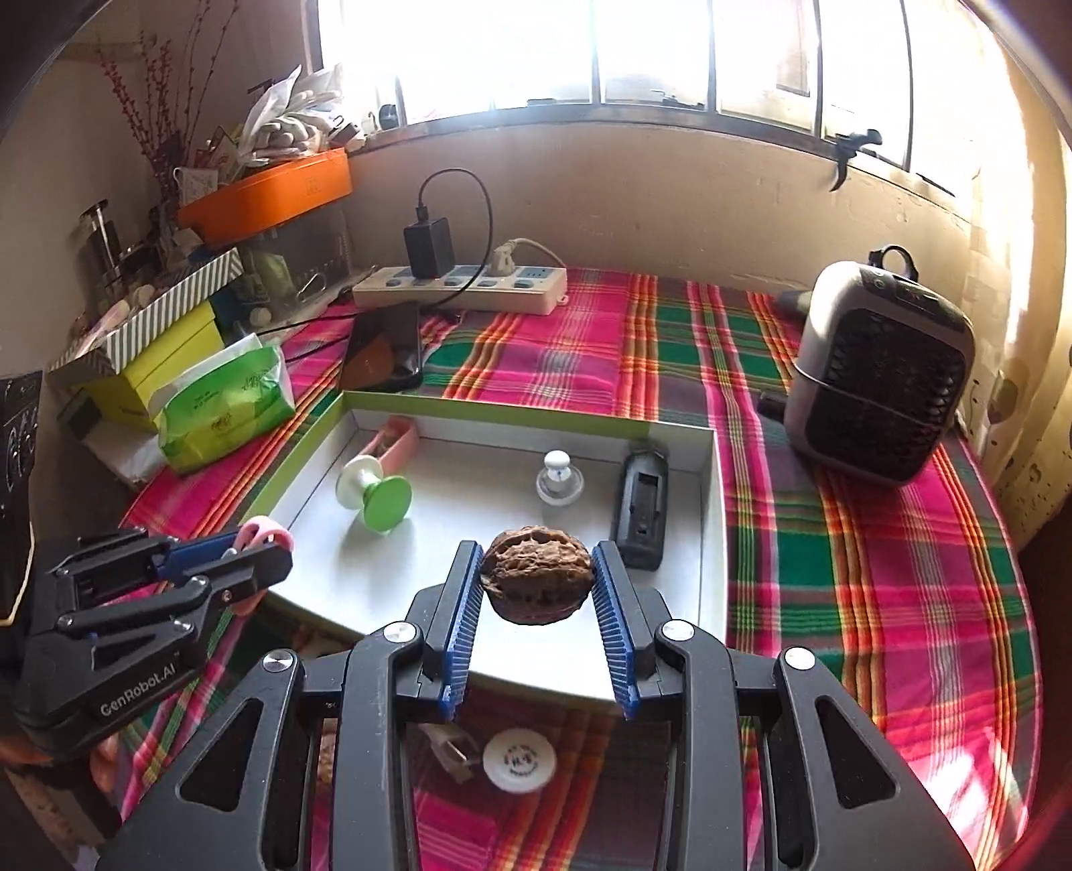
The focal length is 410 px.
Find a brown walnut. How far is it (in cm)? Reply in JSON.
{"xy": [537, 581], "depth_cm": 10.4}
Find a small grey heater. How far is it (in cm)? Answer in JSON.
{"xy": [878, 376], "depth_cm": 17.0}
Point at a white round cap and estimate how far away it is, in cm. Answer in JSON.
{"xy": [521, 761], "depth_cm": 11.9}
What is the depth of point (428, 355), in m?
0.351
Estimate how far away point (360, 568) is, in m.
0.203
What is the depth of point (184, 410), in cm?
26.2
